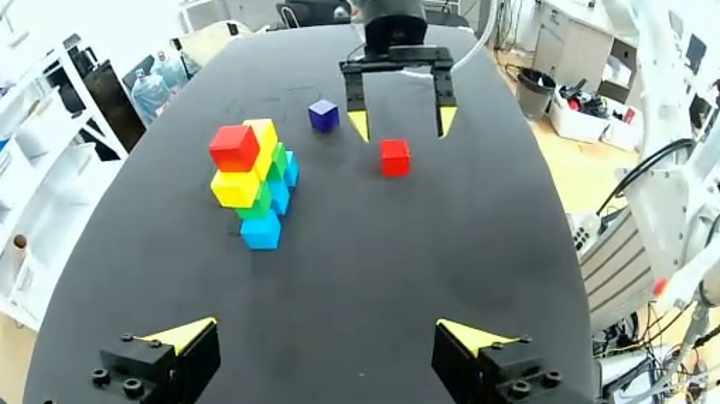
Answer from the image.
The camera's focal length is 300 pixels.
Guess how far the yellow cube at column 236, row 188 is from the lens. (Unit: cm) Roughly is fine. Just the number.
24
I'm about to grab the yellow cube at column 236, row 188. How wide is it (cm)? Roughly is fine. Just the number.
4
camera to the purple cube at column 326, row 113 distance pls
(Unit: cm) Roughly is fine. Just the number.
39
